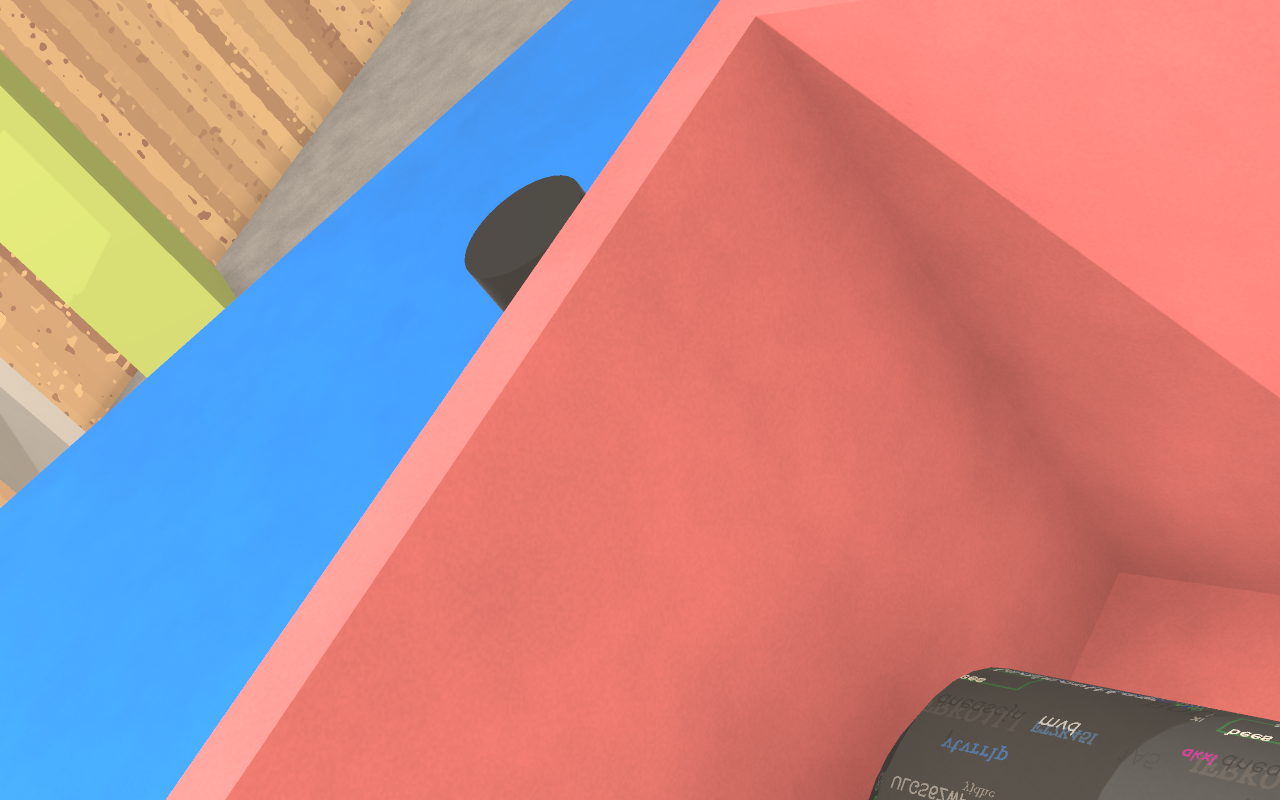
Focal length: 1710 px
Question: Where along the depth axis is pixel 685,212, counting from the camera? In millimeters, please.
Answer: 288

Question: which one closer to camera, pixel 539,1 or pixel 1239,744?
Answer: pixel 1239,744

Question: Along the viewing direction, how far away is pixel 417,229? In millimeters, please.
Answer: 716

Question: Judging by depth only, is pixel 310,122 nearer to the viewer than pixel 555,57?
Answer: No

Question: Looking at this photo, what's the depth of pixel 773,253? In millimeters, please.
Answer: 304

